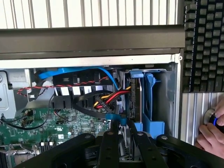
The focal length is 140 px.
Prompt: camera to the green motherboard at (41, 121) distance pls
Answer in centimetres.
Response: Around 33.6 cm.

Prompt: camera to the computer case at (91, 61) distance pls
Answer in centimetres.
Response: Around 17.0 cm.

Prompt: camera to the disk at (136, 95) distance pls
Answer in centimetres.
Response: Around 19.6 cm.

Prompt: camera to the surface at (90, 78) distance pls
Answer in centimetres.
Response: Around 23.8 cm.

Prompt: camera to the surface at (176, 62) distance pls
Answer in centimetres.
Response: Around 17.6 cm.

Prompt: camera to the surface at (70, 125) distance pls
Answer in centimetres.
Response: Around 34.0 cm.

